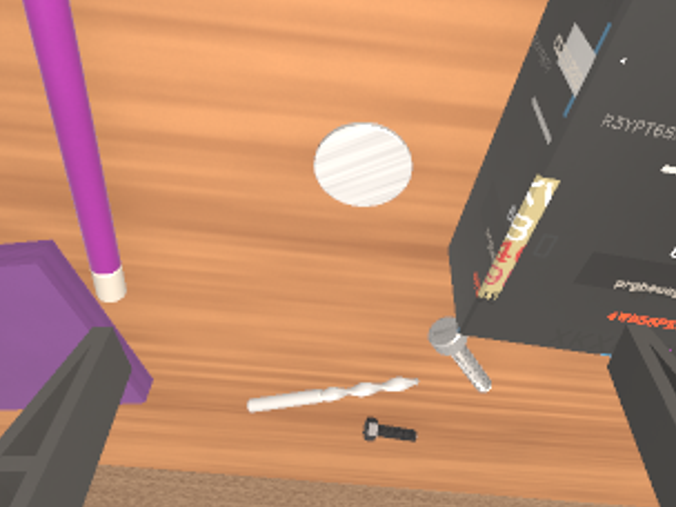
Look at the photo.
Taking 6 cm as the threshold, is pixel (670, 319) beyond it from the camera? Answer: yes
What's the camera's distance to the pen at (56, 45)? Answer: Around 11.1 cm.
What distance separates the bolt at (454, 345) from the camera? Answer: Roughly 16.6 cm from the viewpoint.
What depth does the camera see pixel (232, 281) at? Answer: Maybe 16.9 cm.
